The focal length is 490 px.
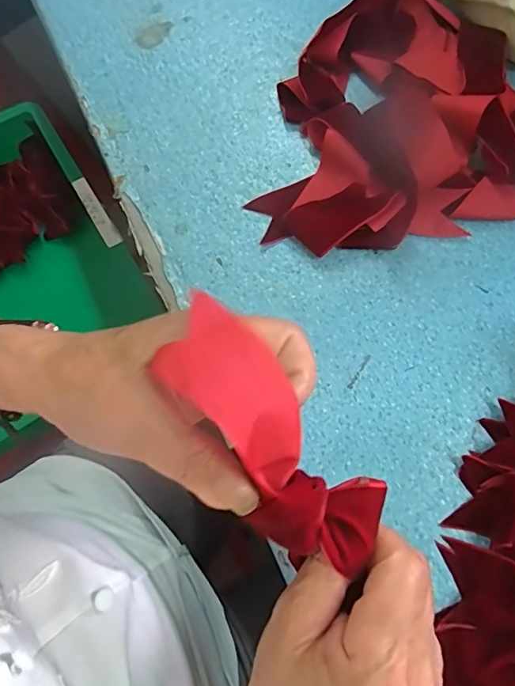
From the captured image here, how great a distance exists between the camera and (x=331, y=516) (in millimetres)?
205

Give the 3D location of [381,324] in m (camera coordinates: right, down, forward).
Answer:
(0.085, -0.014, 0.319)

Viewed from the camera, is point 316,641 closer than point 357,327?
Yes

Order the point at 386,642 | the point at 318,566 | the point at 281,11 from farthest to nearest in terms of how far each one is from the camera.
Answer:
the point at 281,11
the point at 318,566
the point at 386,642

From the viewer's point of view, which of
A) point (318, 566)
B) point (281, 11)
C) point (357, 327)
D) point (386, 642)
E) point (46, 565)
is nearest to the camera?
point (386, 642)

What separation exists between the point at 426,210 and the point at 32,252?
19.40 inches

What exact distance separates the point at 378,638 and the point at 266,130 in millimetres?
338

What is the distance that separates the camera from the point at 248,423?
0.594 feet

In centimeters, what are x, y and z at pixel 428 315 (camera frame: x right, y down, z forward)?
(11.8, -2.0, 31.7)

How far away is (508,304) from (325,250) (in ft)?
0.43

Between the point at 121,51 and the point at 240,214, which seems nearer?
the point at 240,214

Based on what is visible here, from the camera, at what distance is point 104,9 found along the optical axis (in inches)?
16.93

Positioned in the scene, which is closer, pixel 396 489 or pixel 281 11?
pixel 396 489

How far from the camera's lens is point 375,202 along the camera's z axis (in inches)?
12.77

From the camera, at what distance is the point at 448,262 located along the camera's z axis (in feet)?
1.07

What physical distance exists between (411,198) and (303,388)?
179 mm

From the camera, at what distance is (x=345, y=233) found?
1.042ft

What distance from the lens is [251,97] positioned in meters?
0.39

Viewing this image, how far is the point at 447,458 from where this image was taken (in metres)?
0.29

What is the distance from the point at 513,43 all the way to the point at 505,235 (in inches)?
6.31

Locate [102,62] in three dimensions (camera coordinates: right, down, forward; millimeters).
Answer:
(-129, -242, 414)

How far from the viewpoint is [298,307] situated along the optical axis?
0.33 meters
